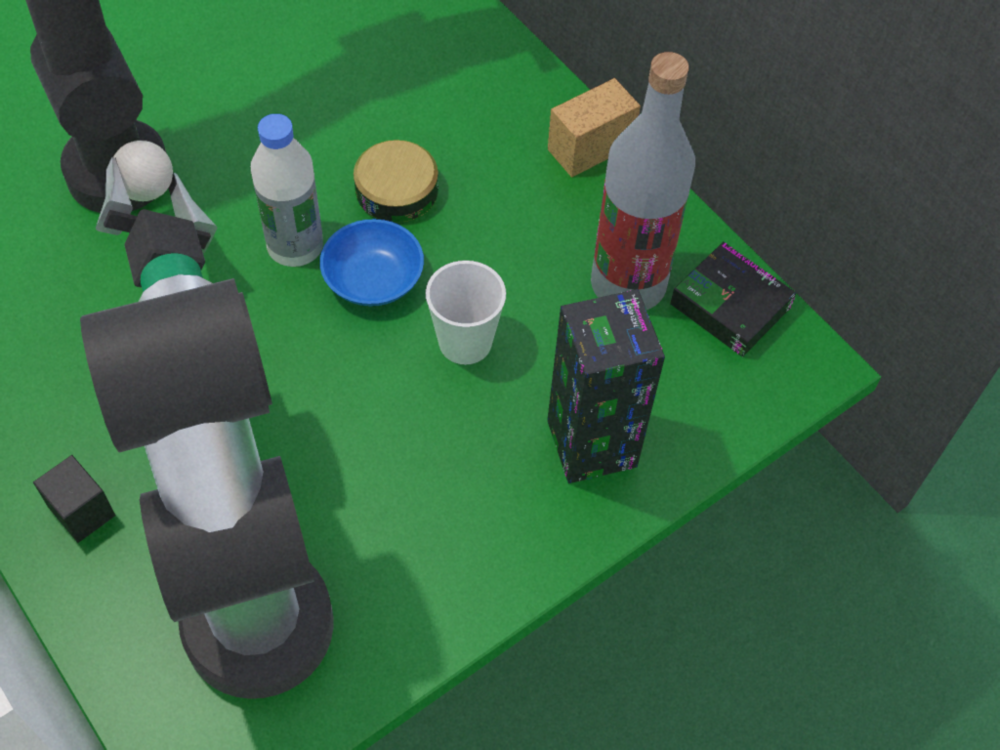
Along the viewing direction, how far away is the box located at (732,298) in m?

roughly 1.30 meters

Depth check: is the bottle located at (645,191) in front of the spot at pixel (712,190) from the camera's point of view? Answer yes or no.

yes

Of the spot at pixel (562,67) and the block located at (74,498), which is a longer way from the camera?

the spot at pixel (562,67)

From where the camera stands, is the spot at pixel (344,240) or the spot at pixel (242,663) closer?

the spot at pixel (242,663)

